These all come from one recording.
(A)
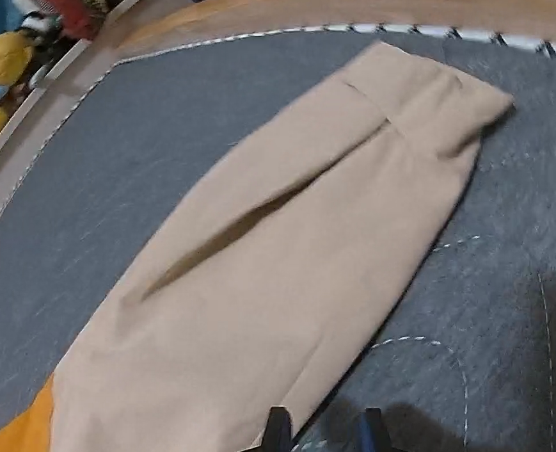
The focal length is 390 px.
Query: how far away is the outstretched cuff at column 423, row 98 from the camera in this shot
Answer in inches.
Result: about 7.4 inches
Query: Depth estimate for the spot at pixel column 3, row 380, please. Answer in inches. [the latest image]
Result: about 13.5 inches
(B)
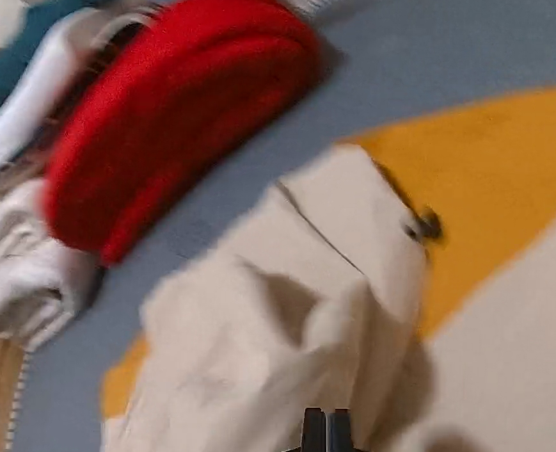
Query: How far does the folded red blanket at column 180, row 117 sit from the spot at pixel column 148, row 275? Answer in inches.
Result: about 9.9 inches
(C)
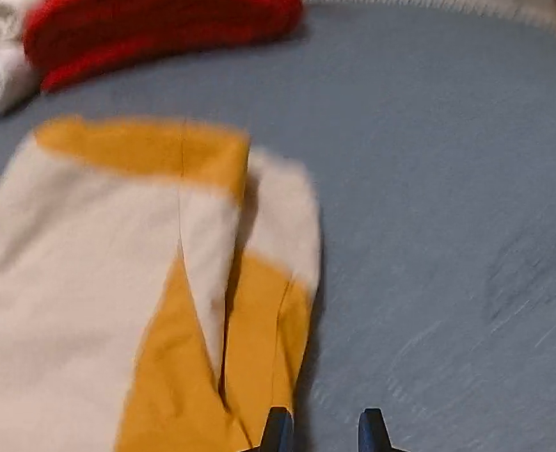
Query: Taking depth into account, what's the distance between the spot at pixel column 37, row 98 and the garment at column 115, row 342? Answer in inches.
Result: about 34.0 inches
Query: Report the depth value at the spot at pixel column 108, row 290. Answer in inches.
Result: about 8.8 inches
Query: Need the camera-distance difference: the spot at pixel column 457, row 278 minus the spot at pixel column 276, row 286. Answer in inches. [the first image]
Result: about -1.5 inches
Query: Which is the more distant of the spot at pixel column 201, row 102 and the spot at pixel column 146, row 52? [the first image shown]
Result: the spot at pixel column 146, row 52
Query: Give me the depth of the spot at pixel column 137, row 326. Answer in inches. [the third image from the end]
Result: about 8.4 inches
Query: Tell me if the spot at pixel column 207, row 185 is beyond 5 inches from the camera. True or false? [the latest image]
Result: true
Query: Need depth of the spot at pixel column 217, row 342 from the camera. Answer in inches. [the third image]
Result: about 7.7 inches
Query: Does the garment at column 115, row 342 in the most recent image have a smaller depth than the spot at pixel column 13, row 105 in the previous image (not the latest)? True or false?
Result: true
